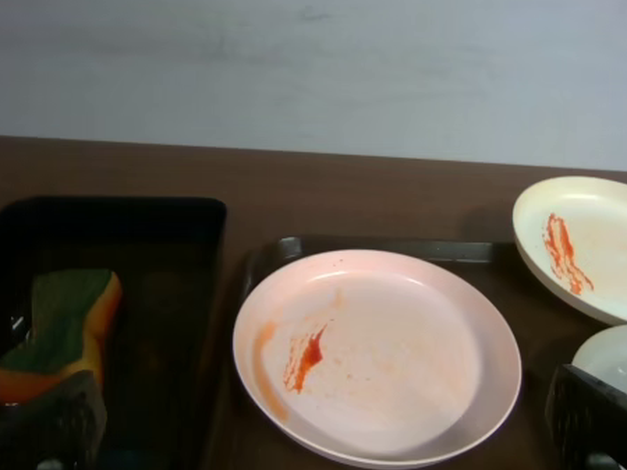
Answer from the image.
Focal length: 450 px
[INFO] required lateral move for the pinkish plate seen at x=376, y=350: right
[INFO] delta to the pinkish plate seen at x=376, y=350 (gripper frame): right 33 mm, down 138 mm, forward 175 mm
